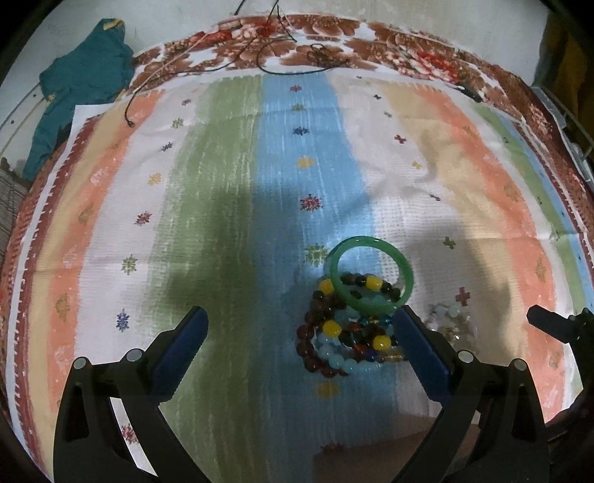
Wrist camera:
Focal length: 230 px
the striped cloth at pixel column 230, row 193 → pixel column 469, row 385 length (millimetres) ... 242
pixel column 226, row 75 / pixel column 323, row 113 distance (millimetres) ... 254
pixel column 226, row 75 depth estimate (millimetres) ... 357
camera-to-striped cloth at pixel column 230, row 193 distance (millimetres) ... 228
